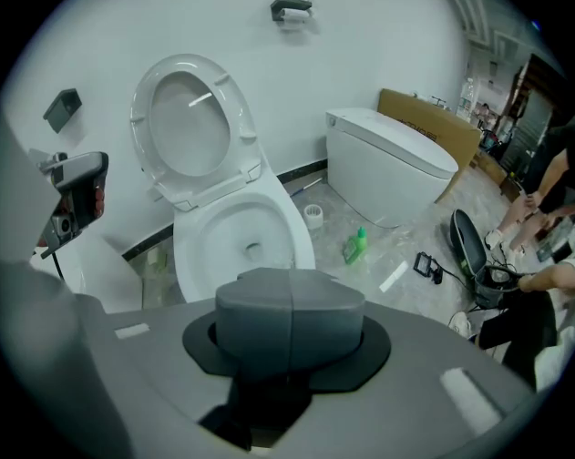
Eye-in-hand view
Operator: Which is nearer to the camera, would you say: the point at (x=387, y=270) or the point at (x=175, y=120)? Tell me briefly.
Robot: The point at (x=175, y=120).
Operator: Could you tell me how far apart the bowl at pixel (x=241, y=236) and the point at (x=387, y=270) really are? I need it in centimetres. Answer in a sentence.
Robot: It comes to 72.9 cm.
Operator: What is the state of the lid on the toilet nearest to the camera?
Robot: Raised and open
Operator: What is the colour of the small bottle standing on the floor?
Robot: Bright green
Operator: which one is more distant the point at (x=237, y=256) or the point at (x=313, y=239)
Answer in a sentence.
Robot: The point at (x=313, y=239) sits farther back.
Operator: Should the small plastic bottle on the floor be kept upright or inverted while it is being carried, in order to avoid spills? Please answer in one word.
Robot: Upright
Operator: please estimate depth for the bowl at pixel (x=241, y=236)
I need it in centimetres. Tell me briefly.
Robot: 55.4 cm or so.
